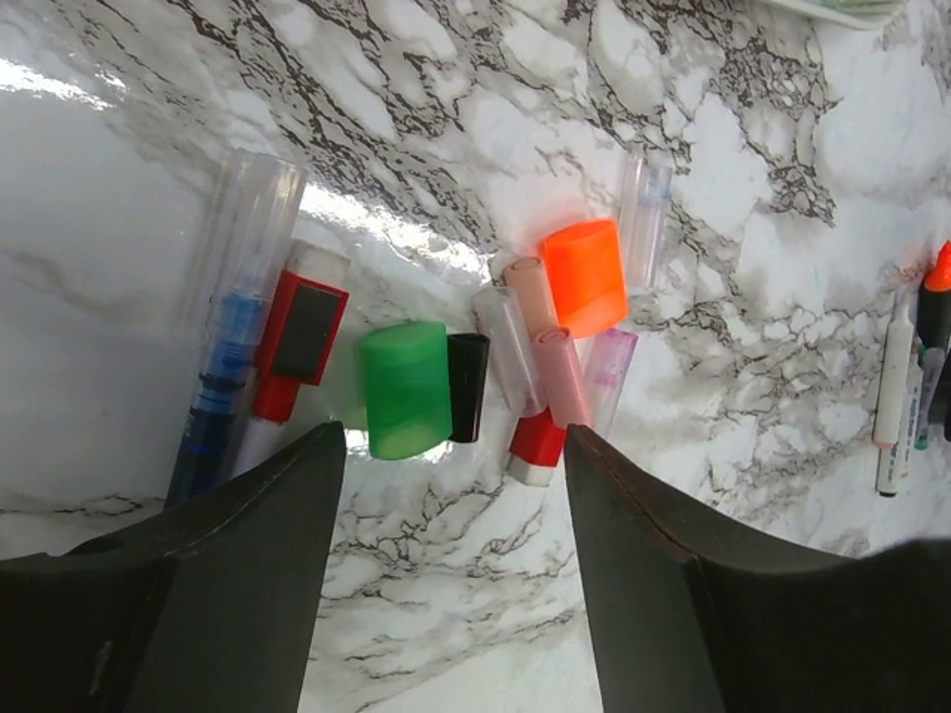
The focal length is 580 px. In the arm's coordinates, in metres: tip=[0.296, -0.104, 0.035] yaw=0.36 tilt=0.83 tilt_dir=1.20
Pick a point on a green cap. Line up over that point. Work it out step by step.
Green cap: pixel (404, 357)
Where the gripper would land: (443, 430)
Gap right in the image ≈ -0.010 m
Gap up in the image ≈ 0.021 m
Image right, in the arm's axes = (cos(yaw), sin(yaw)) = (cos(0.36), sin(0.36)) = (0.936, 0.352)
Image up, in the arm's axes = (-sin(yaw), cos(yaw)) = (-0.352, 0.936)
Move = gap right · image right + gap up · image up = -0.010 · (0.936, 0.352) + 0.021 · (-0.352, 0.936) = (-0.017, 0.016) m
New position = tip + move = (0.296, -0.104) + (-0.017, 0.016) = (0.279, -0.088) m
Distance to move = √((-0.017)² + 0.016²) = 0.023 m
Lined up to begin with (within 0.02 m)? 0.023 ≥ 0.02, so no
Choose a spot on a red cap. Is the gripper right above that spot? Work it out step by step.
Red cap: pixel (540, 438)
Where the gripper would land: (443, 430)
Gap right in the image ≈ 0.039 m
Gap up in the image ≈ -0.015 m
Image right, in the arm's axes = (cos(yaw), sin(yaw)) = (cos(0.36), sin(0.36)) = (0.936, 0.352)
Image up, in the arm's axes = (-sin(yaw), cos(yaw)) = (-0.352, 0.936)
Move = gap right · image right + gap up · image up = 0.039 · (0.936, 0.352) + (-0.015) · (-0.352, 0.936) = (0.042, 0.000) m
New position = tip + move = (0.296, -0.104) + (0.042, 0.000) = (0.338, -0.104) m
Distance to move = √(0.042² + 0.000²) = 0.042 m
Lined up (within 0.02 m)? 0.042 ≥ 0.02, so no
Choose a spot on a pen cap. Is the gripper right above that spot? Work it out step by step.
Pen cap: pixel (583, 253)
Where the gripper would land: (443, 430)
Gap right in the image ≈ 0.051 m
Gap up in the image ≈ 0.043 m
Image right, in the arm's axes = (cos(yaw), sin(yaw)) = (cos(0.36), sin(0.36)) = (0.936, 0.352)
Image up, in the arm's axes = (-sin(yaw), cos(yaw)) = (-0.352, 0.936)
Move = gap right · image right + gap up · image up = 0.051 · (0.936, 0.352) + 0.043 · (-0.352, 0.936) = (0.033, 0.058) m
New position = tip + move = (0.296, -0.104) + (0.033, 0.058) = (0.329, -0.046) m
Distance to move = √(0.033² + 0.058²) = 0.067 m
Lined up (within 0.02 m)? 0.067 ≥ 0.02, so no
